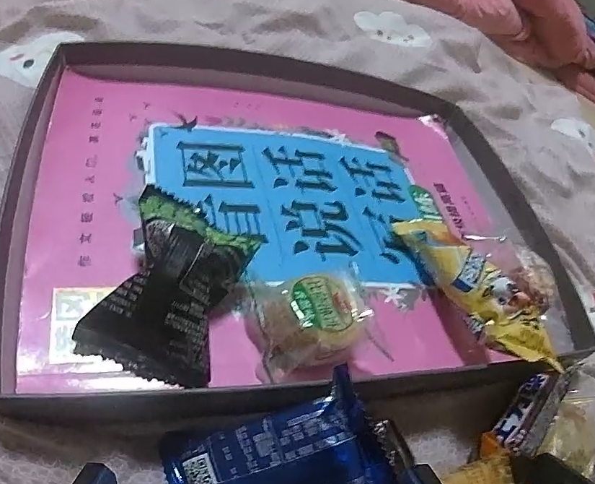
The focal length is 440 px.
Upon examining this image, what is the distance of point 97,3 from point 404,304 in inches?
12.81

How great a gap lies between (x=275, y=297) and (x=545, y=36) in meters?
1.14

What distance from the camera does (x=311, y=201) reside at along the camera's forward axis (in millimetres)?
242

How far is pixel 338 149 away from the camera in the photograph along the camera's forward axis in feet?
0.94

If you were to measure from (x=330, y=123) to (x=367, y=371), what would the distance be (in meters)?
0.19

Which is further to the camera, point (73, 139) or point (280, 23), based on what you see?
point (280, 23)

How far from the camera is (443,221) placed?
0.28 m

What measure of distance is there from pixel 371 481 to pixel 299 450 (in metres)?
0.02

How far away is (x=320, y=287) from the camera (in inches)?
6.79

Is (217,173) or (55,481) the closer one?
(55,481)

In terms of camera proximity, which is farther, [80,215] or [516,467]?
[80,215]

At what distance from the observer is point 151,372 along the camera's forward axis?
0.15 meters

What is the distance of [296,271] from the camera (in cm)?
20.6

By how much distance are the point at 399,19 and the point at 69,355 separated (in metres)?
0.51

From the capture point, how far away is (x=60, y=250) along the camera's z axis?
171mm

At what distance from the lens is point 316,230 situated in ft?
0.75

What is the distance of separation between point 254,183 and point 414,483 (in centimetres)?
17.6

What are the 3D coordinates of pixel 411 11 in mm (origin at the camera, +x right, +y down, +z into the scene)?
(144, -299, 500)

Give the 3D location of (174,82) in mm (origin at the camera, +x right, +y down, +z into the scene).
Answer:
(-77, -109, 276)

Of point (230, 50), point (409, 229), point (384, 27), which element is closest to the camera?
point (409, 229)

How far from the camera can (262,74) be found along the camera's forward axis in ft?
0.97

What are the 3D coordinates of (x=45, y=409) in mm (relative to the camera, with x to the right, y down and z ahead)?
(-74, 46, 109)

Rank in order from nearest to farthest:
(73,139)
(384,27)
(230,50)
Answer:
1. (73,139)
2. (230,50)
3. (384,27)
